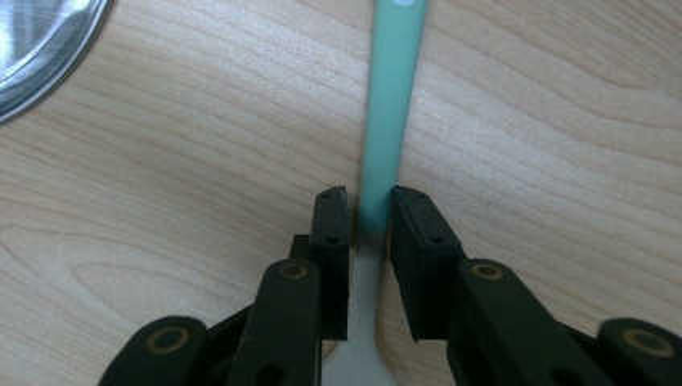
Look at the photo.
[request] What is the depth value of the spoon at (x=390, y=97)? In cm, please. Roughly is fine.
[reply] Approximately 10 cm.
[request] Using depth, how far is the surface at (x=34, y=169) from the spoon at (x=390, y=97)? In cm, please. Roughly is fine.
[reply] About 12 cm apart.
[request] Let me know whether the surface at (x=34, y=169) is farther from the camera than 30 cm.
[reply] No.
